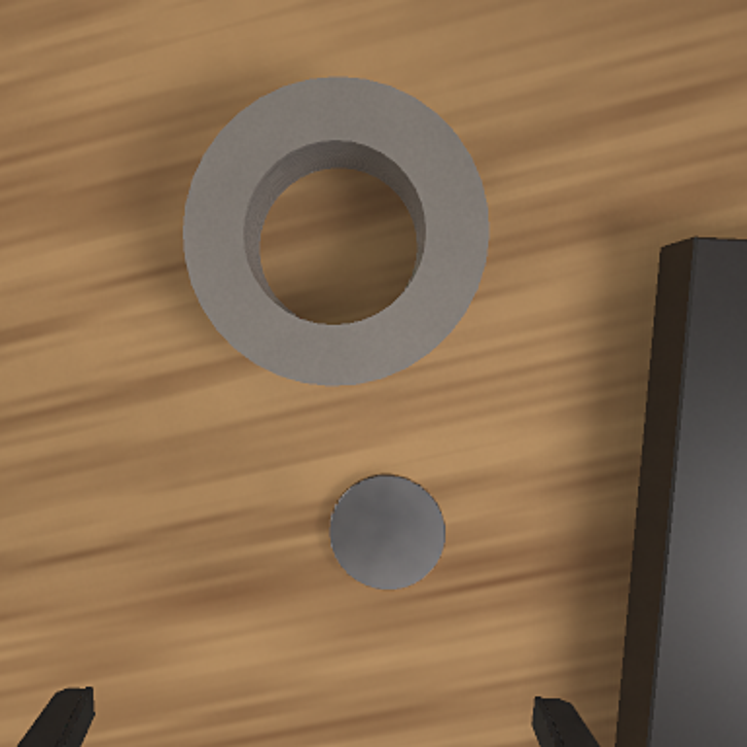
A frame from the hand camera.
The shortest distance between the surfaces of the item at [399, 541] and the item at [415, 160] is 20 mm.
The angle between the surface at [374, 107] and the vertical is 90°.
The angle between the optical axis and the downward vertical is 3°.
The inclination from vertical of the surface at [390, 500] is 90°.
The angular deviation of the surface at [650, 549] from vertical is 0°.
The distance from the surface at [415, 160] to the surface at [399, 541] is 74 mm.
